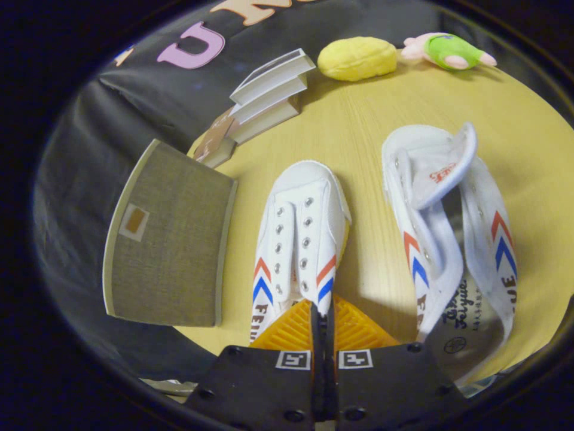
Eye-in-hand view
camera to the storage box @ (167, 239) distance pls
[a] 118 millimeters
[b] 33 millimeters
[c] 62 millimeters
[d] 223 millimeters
d
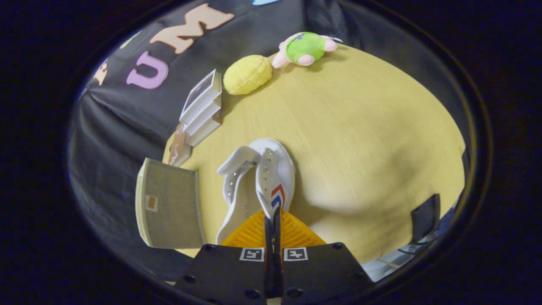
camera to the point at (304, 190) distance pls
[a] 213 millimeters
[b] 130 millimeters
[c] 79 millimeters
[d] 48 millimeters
a
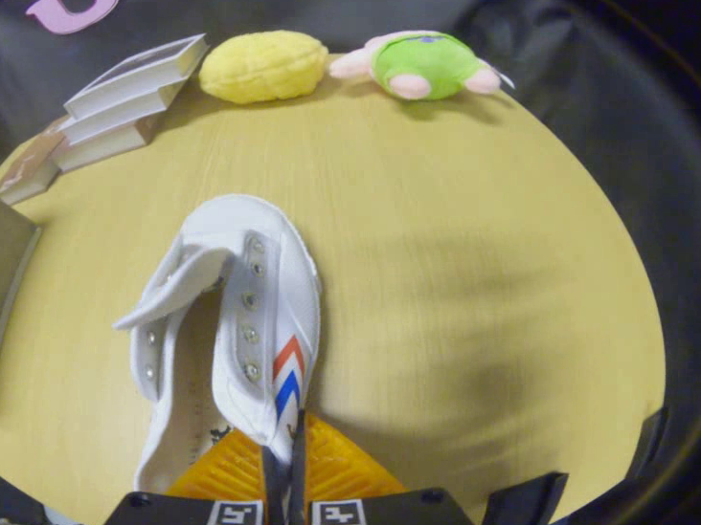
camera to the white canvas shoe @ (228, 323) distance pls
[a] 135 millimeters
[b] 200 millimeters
a
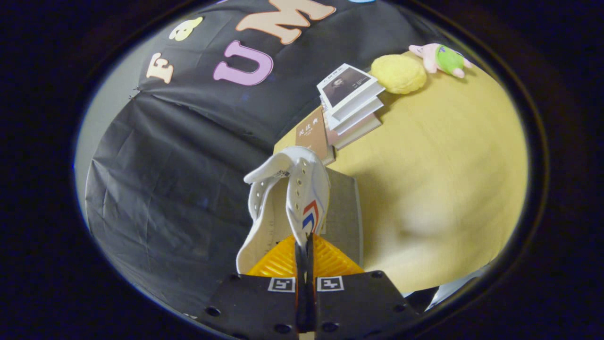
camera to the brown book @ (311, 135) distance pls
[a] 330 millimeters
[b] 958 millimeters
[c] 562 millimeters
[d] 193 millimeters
c
